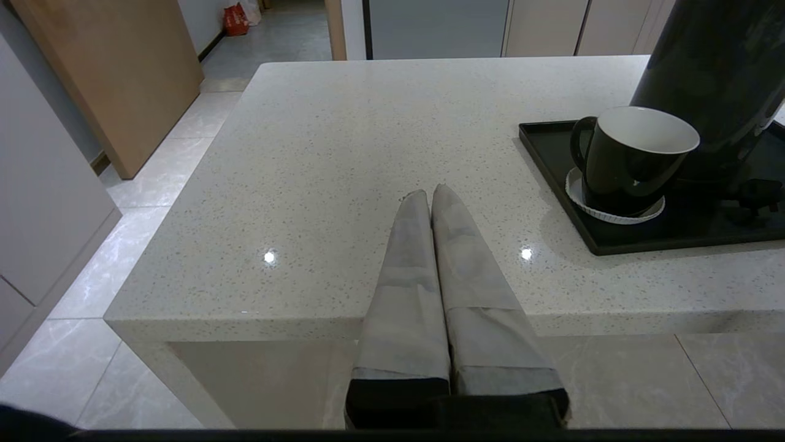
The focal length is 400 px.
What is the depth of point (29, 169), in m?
1.134
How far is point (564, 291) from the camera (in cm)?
36.5
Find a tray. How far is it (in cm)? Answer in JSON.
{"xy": [701, 221], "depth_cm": 41.8}
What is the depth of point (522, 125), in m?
0.550
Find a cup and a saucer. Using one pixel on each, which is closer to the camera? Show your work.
Cup: at (641, 143), depth ≈ 38.3 cm
Saucer: at (573, 189), depth ≈ 44.4 cm
Compare the depths: 38.3 < 44.4
Answer: cup
